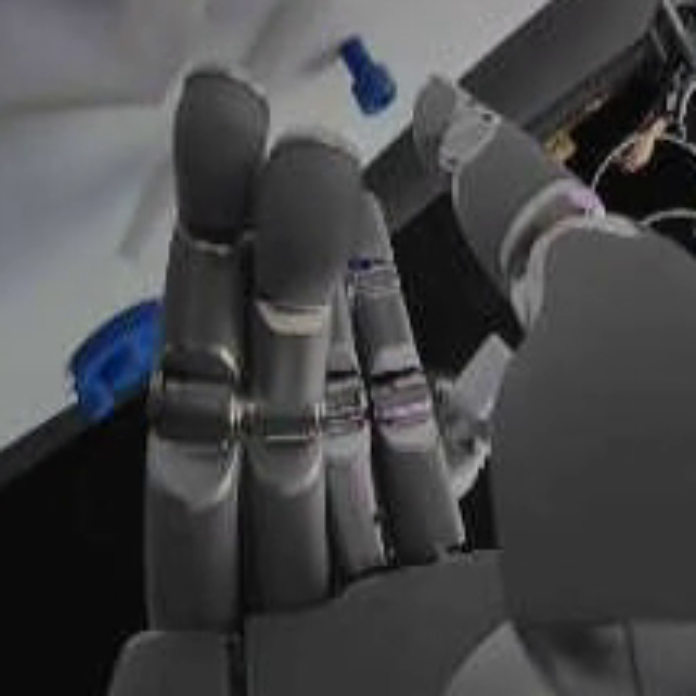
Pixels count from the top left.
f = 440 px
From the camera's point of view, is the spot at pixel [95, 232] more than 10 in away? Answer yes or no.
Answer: no
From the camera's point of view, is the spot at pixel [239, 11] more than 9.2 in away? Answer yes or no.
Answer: no
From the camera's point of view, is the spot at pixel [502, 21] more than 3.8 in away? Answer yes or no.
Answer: yes
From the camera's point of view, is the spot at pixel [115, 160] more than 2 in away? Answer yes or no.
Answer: yes
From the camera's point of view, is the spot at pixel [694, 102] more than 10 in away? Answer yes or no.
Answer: yes
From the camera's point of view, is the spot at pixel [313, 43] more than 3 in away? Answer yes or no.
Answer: yes
